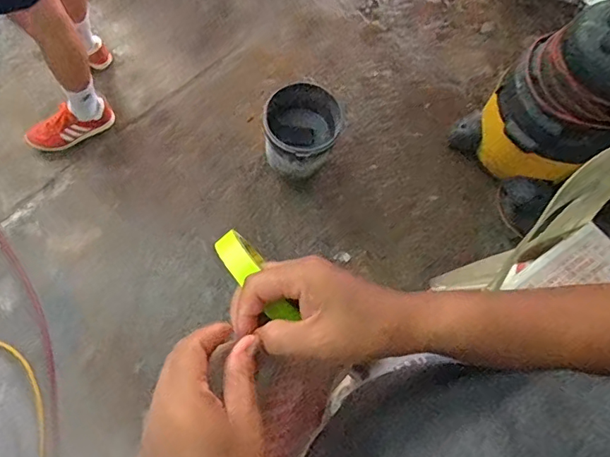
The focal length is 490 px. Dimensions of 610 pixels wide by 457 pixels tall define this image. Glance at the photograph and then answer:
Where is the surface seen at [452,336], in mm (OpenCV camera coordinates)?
(106, 79, 373)

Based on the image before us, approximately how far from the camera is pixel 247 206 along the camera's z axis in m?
1.62

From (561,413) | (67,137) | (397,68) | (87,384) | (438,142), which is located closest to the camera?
(561,413)

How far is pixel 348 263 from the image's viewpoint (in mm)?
1590

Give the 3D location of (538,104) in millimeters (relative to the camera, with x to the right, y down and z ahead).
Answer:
(648, -351, 1459)

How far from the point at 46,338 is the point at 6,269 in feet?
0.86

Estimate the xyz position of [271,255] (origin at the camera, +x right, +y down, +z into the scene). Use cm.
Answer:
(-11.4, 8.9, 162.1)

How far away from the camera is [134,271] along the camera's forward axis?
1.55m

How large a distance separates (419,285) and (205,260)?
70.7 cm

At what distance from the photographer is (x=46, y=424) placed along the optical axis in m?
1.36

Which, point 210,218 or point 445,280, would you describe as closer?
point 445,280

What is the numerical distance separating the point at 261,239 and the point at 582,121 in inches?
37.67

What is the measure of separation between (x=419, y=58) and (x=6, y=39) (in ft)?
5.08

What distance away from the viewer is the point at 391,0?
1956 millimetres

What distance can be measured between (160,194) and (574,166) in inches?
48.30

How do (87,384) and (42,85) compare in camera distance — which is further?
(42,85)

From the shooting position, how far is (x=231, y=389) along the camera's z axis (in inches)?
12.43

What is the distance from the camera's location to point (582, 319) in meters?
0.39

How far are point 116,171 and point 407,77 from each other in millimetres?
1139

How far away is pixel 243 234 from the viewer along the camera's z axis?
5.293 ft

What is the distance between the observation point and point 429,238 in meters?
1.65

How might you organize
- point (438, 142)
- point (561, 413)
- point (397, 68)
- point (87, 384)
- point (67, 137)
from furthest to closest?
point (397, 68), point (438, 142), point (67, 137), point (87, 384), point (561, 413)

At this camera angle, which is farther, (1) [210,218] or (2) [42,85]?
(2) [42,85]
